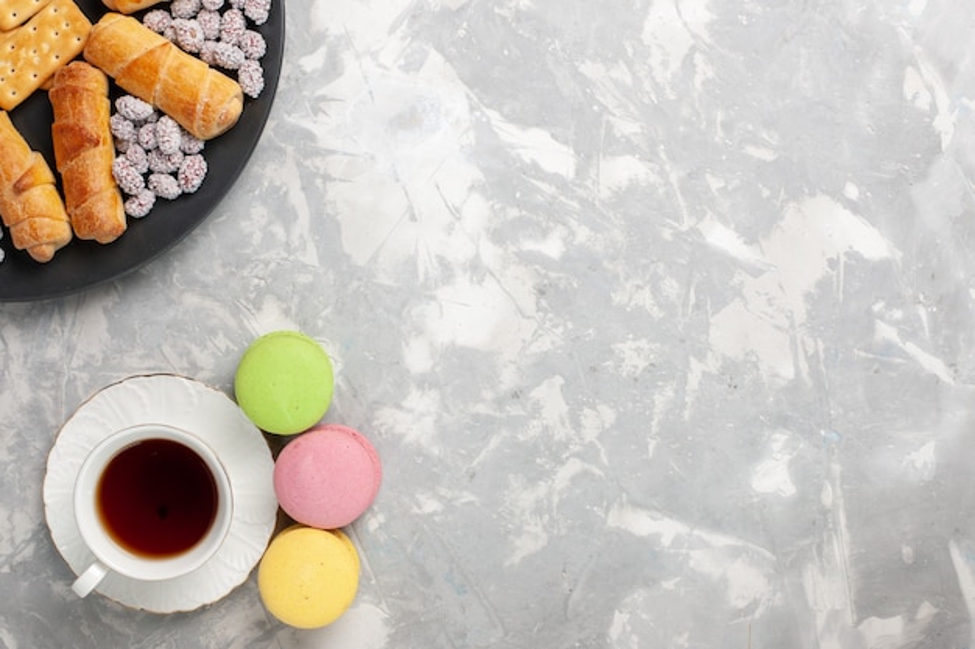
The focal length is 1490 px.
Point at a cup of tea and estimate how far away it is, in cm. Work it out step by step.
Position in the image: (150, 505)
Endpoints: (72, 589), (206, 444)
Span in pixels = sqrt((206 - 72)^2 + (589 - 444)^2) = 197 px
Physical span ≈ 11.2 cm
Distance = focal length * physical span / span in pixels = 1490 * 11.2 / 197 = 84.7 cm
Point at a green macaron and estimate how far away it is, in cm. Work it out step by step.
Position in the image: (284, 382)
Endpoints: (279, 433), (290, 332)
Span in pixels = sqrt((290 - 279)^2 + (433 - 332)^2) = 102 px
Physical span ≈ 5.6 cm
Distance = focal length * physical span / span in pixels = 1490 * 5.6 / 102 = 81.8 cm
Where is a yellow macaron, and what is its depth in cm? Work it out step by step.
Position in the image: (309, 576)
Endpoints: (276, 617), (341, 533)
Span in pixels = sqrt((341 - 276)^2 + (617 - 533)^2) = 106 px
Physical span ≈ 5.9 cm
Distance = focal length * physical span / span in pixels = 1490 * 5.9 / 106 = 82.9 cm
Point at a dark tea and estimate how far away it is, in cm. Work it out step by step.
Position in the image: (158, 498)
Endpoints: (100, 478), (215, 517)
Span in pixels = sqrt((215 - 100)^2 + (517 - 478)^2) = 121 px
Physical span ≈ 6.9 cm
Distance = focal length * physical span / span in pixels = 1490 * 6.9 / 121 = 85.0 cm
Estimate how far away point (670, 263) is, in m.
0.894
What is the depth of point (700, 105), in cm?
89.5
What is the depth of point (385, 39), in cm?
87.8
